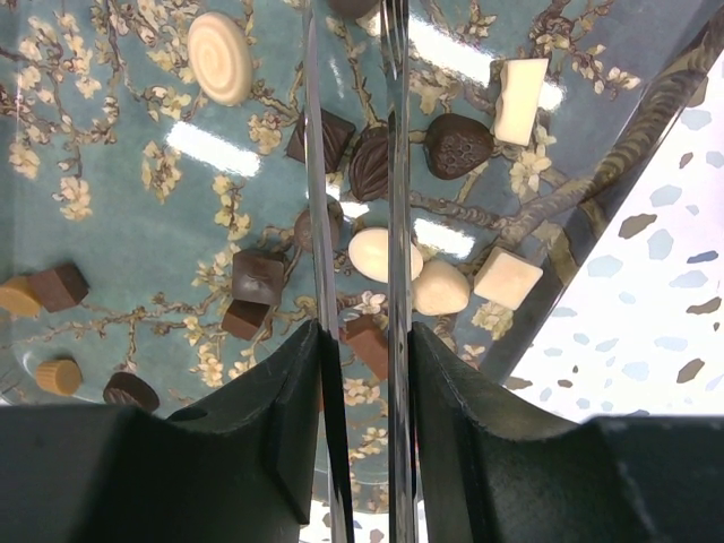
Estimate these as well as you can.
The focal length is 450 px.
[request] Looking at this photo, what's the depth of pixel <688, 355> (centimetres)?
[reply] 27.7 centimetres
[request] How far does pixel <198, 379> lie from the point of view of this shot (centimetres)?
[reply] 29.0 centimetres
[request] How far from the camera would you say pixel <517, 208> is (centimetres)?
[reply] 23.3 centimetres
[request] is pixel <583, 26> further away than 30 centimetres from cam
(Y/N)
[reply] N
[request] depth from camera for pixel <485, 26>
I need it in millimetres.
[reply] 196 millimetres
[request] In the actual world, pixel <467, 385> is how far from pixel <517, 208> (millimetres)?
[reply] 164 millimetres
